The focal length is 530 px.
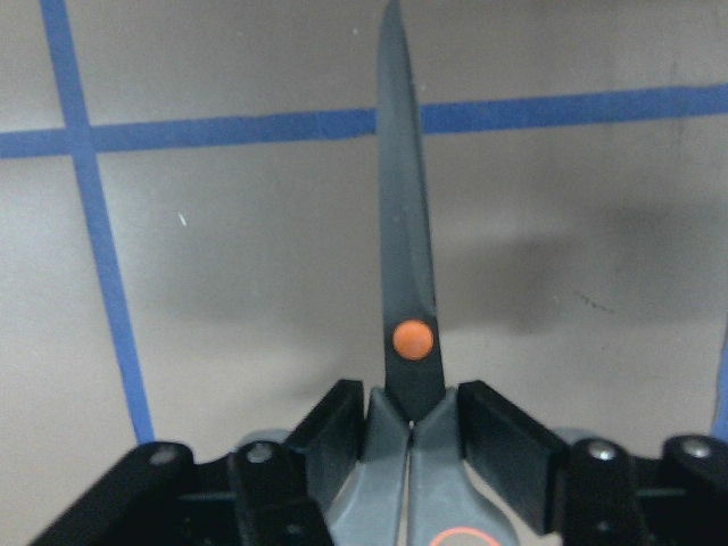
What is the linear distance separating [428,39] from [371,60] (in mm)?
21

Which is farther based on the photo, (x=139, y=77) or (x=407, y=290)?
(x=139, y=77)

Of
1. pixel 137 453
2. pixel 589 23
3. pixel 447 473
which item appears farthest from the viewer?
pixel 589 23

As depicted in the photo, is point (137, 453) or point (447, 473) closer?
point (137, 453)

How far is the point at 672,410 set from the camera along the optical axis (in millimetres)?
201

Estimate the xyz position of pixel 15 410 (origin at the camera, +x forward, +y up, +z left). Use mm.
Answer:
(224, -59, 151)

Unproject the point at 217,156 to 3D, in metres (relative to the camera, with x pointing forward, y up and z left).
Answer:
(0.196, 0.043, 0.056)

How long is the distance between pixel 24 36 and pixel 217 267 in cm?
10.7

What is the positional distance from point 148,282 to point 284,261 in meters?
0.06

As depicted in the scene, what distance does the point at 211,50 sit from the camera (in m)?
0.18

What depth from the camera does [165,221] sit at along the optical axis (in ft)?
0.66

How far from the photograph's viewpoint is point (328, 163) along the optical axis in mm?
192

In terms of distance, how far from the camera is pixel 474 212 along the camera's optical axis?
0.623 ft

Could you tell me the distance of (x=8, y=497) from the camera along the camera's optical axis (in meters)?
0.24

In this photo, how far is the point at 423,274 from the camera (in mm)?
144

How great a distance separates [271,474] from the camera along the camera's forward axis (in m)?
0.10

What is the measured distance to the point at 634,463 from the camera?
108 mm

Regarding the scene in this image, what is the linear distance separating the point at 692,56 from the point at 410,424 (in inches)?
5.97

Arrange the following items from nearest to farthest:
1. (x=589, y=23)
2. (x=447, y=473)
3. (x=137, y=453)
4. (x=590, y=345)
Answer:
(x=137, y=453) → (x=447, y=473) → (x=589, y=23) → (x=590, y=345)

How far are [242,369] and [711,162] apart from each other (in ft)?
0.61

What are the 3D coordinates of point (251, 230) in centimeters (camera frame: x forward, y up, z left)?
(19.9, 1.6, 4.4)

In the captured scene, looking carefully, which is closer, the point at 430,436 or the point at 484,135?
the point at 430,436

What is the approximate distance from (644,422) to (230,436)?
166 millimetres
